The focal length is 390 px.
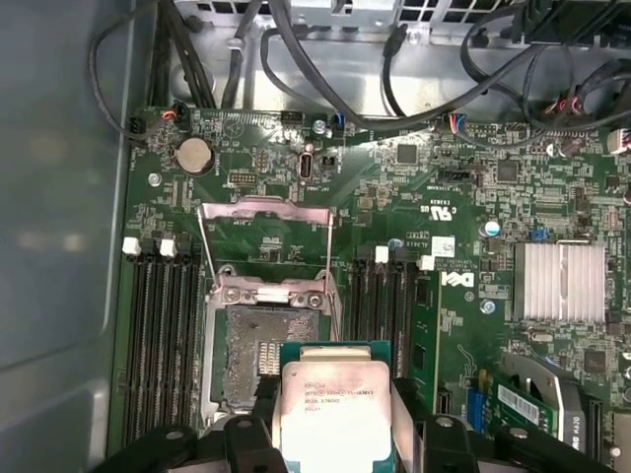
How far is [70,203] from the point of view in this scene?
0.598 feet

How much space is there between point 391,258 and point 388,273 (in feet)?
0.04

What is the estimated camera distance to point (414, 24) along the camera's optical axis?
23.9cm

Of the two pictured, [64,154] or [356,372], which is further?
[64,154]

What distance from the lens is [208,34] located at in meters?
0.25

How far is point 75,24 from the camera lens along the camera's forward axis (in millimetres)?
178

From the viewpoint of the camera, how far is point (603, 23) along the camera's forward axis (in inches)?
6.56

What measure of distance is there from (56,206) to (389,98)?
0.607 ft

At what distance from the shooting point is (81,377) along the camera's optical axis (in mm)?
198

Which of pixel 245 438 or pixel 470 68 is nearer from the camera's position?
pixel 245 438

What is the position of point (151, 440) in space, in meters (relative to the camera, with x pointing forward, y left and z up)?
(0.101, 0.042, -0.052)

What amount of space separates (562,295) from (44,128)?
264 millimetres

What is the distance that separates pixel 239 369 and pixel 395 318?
9.2 centimetres

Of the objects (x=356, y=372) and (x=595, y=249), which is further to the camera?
(x=595, y=249)

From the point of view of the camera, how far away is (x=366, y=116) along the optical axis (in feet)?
0.77

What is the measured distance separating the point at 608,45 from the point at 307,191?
162 millimetres

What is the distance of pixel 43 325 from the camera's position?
169mm

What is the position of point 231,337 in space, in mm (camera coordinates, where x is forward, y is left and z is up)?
(219, 46, -54)

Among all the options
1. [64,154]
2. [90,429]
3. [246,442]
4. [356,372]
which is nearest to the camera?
[246,442]

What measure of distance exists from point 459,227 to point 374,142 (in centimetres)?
6.9

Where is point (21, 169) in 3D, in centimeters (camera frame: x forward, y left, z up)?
(15.0, 11.3, 2.8)

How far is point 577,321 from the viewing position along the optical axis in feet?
0.72

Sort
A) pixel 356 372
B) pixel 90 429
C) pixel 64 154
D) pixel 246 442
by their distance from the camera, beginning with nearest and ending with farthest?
pixel 246 442, pixel 356 372, pixel 64 154, pixel 90 429
